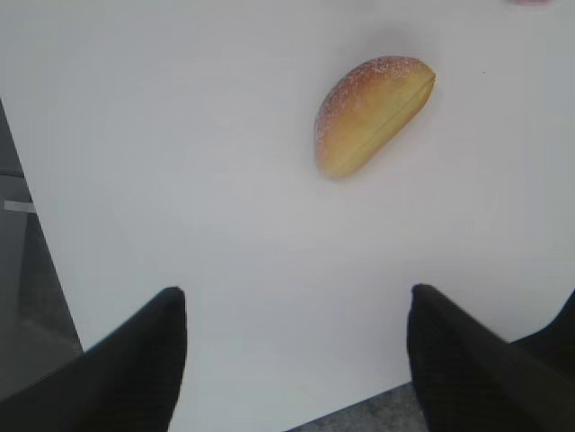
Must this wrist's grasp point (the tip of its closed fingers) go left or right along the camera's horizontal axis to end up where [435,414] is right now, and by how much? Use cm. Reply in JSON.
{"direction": "right", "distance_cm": 3.1}

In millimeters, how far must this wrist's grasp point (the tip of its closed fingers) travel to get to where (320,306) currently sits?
280

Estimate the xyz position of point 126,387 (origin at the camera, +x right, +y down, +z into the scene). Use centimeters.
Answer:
(-3.0, 3.4, 8.2)

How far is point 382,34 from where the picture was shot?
0.403 m

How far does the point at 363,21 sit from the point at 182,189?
232 mm

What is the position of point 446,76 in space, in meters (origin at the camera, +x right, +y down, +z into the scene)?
(0.138, -0.109, 0.387)

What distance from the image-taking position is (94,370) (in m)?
0.079

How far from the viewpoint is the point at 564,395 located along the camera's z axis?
70 mm

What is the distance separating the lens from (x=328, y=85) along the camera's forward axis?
16.12 inches

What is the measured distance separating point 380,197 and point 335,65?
13.0 cm

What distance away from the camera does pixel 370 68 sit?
0.347m

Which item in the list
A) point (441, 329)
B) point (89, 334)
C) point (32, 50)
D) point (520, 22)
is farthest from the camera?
point (32, 50)

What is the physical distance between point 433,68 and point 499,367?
35.5 cm

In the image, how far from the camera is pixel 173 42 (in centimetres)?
44.9

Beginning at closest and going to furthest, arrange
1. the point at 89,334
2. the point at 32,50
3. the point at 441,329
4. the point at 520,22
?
the point at 441,329 < the point at 520,22 < the point at 89,334 < the point at 32,50

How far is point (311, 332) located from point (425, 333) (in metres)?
0.301

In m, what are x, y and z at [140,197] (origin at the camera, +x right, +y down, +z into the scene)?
(-0.146, -0.004, 0.440)

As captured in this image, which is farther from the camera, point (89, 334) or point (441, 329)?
point (89, 334)

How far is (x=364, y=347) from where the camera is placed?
38.2cm

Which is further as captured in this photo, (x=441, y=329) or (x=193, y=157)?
(x=193, y=157)

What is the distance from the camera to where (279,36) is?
425 millimetres

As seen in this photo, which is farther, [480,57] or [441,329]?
[480,57]

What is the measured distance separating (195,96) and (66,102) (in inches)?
5.75

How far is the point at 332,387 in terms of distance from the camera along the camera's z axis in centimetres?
38.6

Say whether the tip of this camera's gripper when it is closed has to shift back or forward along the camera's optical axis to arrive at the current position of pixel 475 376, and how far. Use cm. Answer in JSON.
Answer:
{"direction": "back", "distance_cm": 4.0}

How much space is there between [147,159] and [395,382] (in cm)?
30.8

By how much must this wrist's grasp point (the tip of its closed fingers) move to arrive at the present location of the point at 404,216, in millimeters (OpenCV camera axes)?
(99, -19, 263)
